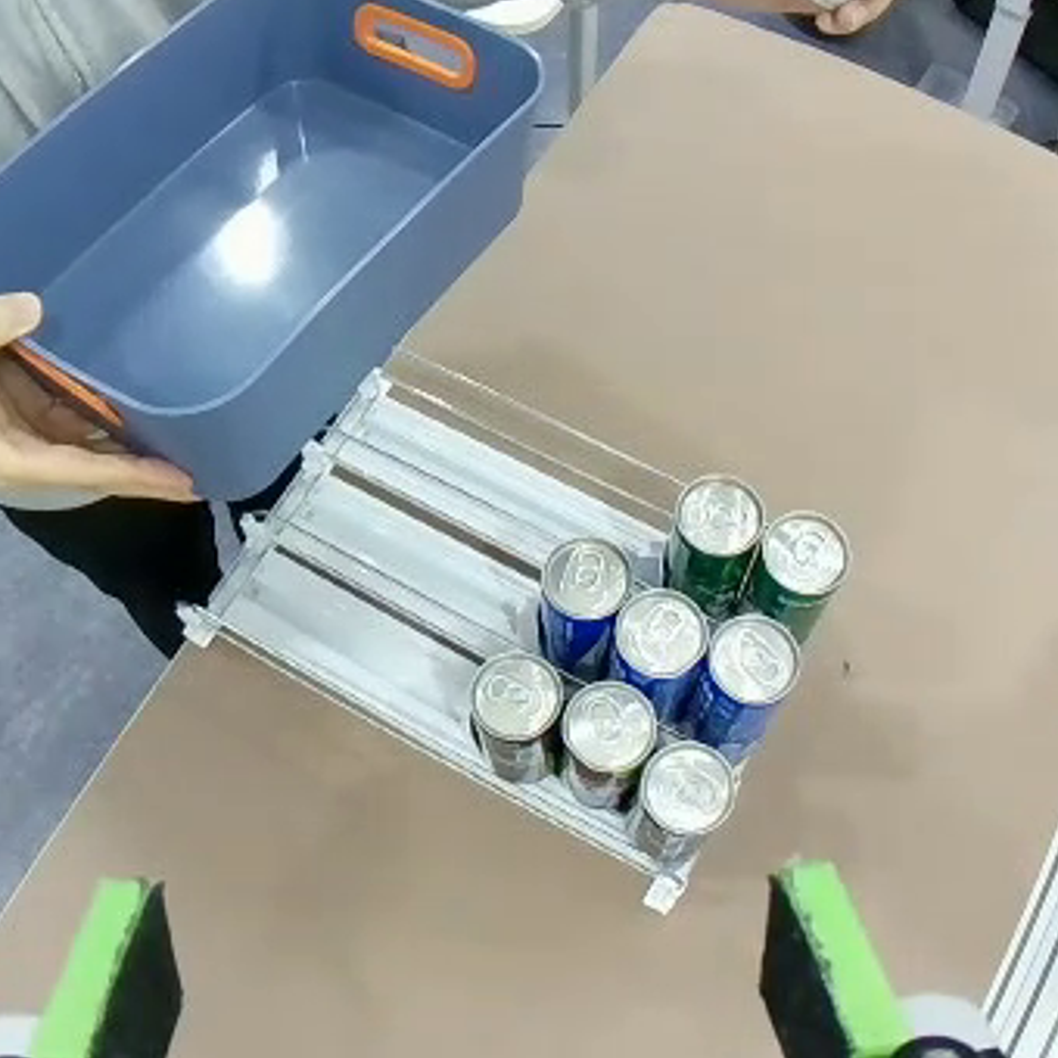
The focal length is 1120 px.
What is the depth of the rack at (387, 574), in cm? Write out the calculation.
Actual size ~ 25.8 cm
Opposite edges: (432, 755), (611, 448)
Size in pixels = sqrt((611 - 432)**2 + (755 - 448)**2) = 355 px
Depth = focal length * actual size / size in pixels = 1120 * 25.8 / 355 = 81.4 cm
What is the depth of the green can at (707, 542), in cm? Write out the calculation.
Actual size ~ 4.8 cm
Opposite edges: (673, 534), (755, 555)
Size in pixels = sqrt((755 - 673)**2 + (555 - 534)**2) = 85 px
Depth = focal length * actual size / size in pixels = 1120 * 4.8 / 85 = 63.2 cm
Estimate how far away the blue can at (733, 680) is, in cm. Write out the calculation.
Actual size ~ 4.5 cm
Opposite edges: (708, 668), (780, 704)
Size in pixels = sqrt((780 - 708)**2 + (704 - 668)**2) = 80 px
Depth = focal length * actual size / size in pixels = 1120 * 4.5 / 80 = 63.0 cm
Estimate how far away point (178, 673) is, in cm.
76.0
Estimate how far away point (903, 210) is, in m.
0.894
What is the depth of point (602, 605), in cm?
61.6
